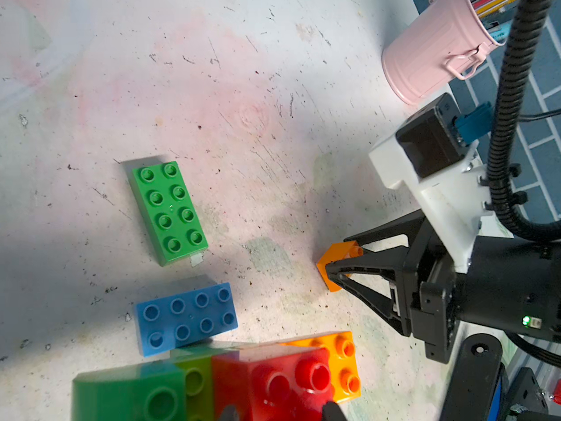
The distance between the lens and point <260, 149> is 28.9 cm.
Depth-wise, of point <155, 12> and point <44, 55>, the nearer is point <44, 55>.
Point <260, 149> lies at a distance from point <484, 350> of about 34.6 cm.
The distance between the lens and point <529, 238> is 17.1 cm.
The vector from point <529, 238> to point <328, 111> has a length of 23.8 cm.
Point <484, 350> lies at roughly 35.0 cm from the camera.
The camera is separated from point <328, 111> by 35.7 cm.
